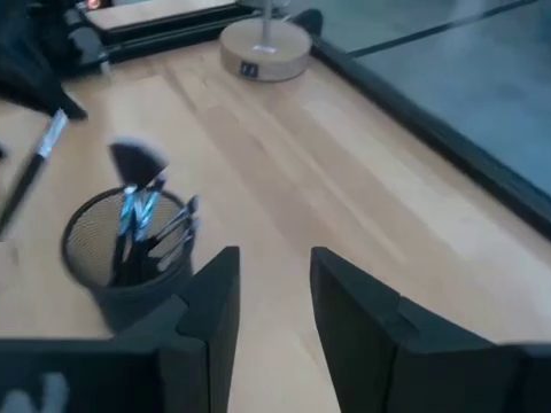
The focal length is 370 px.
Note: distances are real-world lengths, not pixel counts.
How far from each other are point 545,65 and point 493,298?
9.728 ft

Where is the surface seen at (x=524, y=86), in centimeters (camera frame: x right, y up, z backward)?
(154.9, 75.1, -245.1)

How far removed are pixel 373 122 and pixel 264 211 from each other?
9.44 inches

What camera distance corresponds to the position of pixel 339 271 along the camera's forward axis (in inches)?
3.56

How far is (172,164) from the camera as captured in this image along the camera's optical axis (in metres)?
0.449

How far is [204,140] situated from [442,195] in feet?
0.986

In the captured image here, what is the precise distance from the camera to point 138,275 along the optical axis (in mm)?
276

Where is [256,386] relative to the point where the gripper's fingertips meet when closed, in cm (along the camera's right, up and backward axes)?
(-1.7, -12.1, -18.1)

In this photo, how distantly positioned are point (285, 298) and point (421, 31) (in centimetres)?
306.2

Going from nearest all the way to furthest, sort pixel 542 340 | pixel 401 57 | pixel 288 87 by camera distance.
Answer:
pixel 542 340 → pixel 288 87 → pixel 401 57

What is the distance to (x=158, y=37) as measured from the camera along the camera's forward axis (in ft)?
2.073

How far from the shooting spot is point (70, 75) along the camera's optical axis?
1.765 ft

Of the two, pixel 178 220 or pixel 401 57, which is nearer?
pixel 178 220

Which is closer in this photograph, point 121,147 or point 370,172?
point 121,147

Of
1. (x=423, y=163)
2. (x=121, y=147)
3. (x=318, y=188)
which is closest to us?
(x=121, y=147)

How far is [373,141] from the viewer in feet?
1.696

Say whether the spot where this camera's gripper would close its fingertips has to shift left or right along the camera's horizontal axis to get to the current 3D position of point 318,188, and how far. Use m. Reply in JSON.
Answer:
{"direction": "right", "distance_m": 0.048}

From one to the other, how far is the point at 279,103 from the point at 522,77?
262.1 centimetres

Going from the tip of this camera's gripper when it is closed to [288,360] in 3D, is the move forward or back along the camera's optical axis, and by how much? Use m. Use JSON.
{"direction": "forward", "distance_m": 0.197}

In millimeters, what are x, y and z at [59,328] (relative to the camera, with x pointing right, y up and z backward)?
(-184, -104, -301)

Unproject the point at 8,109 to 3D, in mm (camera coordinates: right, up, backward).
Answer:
(-371, 135, -488)

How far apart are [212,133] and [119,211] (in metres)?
0.236

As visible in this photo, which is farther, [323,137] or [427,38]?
[427,38]

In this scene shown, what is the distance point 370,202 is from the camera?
0.439m

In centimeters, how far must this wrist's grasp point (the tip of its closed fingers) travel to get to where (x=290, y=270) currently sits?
26.0

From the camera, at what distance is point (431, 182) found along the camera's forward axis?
1.549 ft

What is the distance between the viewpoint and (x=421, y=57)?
2.597 metres
